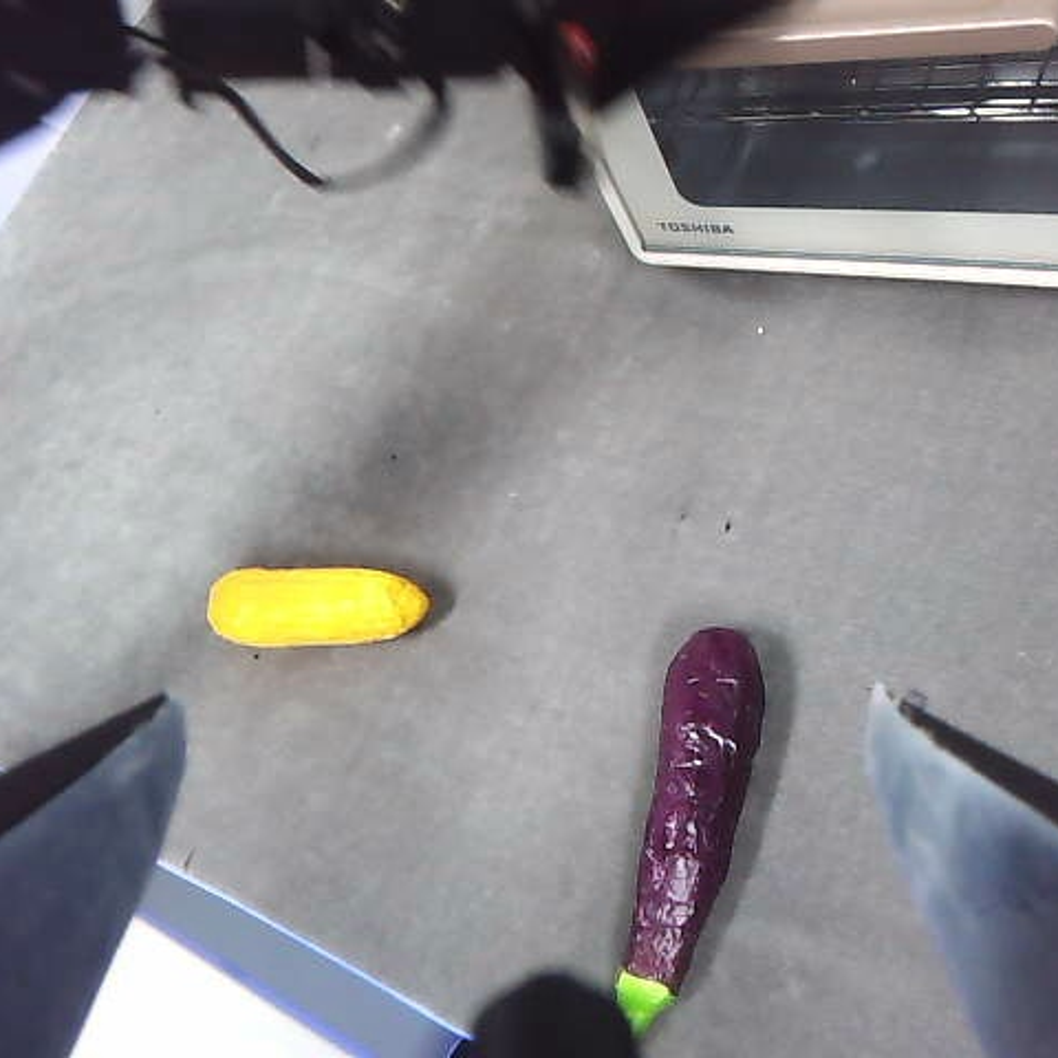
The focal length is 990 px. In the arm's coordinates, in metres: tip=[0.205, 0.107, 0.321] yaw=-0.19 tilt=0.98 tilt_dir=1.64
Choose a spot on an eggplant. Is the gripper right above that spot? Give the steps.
Eggplant: at (710, 717)
Where the gripper would land: (823, 1000)
Gap right in the picture ≈ -0.024 m
Gap up in the picture ≈ 0.098 m
Picture right, in the arm's axes = (cos(yaw), sin(yaw)) = (cos(-0.19), sin(-0.19)) = (0.982, -0.189)
Picture up, in the arm's axes = (-sin(yaw), cos(yaw)) = (0.189, 0.982)
Move = gap right × picture right + gap up × picture up = -0.024 × (0.982, -0.189) + 0.098 × (0.189, 0.982) = (-0.005, 0.101) m
Target = tip + move = (0.205, 0.107) + (-0.005, 0.101) = (0.200, 0.208) m
Distance to move = √((-0.005)² + 0.101²) = 0.101 m
Lined up (within 0.02 m)? 0.101 ≥ 0.02, so no
